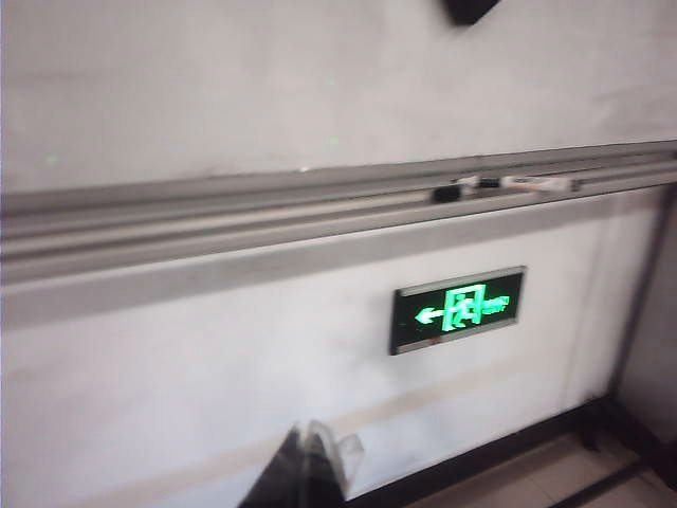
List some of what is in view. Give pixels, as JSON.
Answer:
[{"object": "black eraser", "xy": [468, 12]}]

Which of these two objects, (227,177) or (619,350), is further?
(619,350)

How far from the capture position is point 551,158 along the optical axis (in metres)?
0.639

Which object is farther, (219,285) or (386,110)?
(219,285)

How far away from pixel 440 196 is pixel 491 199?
55 mm

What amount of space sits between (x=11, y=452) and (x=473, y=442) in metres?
1.102

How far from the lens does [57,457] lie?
789 mm

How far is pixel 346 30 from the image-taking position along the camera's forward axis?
453mm

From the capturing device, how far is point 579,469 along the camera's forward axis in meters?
1.459

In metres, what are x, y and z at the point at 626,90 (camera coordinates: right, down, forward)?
(0.384, -0.227, 0.663)

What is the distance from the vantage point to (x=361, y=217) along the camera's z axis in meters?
0.484

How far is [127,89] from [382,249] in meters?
0.641

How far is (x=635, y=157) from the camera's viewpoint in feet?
2.378

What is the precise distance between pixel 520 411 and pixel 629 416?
41.7 cm

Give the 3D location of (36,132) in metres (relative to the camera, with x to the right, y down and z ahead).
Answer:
(-0.241, -0.095, 0.373)

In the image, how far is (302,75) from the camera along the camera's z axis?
45.1cm

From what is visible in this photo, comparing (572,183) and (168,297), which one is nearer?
(572,183)

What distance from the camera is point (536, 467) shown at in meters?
1.459
